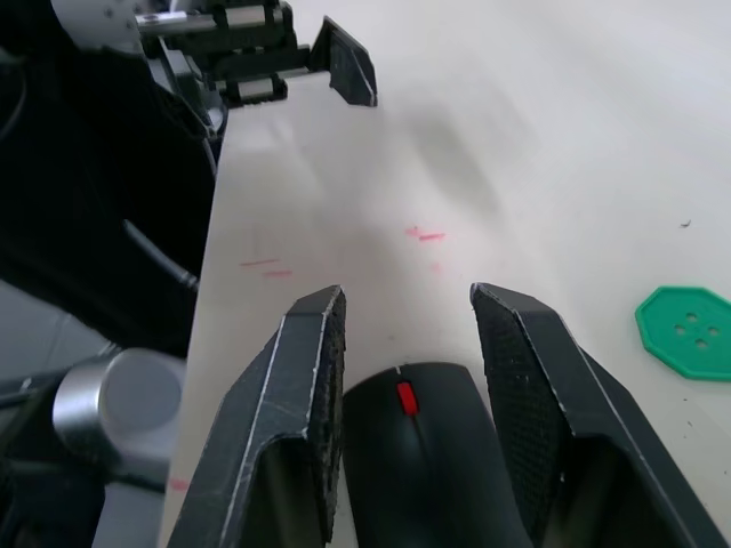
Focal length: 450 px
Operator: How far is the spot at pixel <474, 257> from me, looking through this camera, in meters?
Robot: roughly 0.238 m
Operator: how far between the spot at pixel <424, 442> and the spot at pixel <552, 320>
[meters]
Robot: roughly 0.104 m
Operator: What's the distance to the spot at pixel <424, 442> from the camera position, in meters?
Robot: roughly 0.161 m
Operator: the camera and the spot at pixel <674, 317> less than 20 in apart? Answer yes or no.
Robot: yes
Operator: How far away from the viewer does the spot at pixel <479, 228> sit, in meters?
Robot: roughly 0.251 m
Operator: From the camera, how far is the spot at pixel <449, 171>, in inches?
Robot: roughly 11.2 in
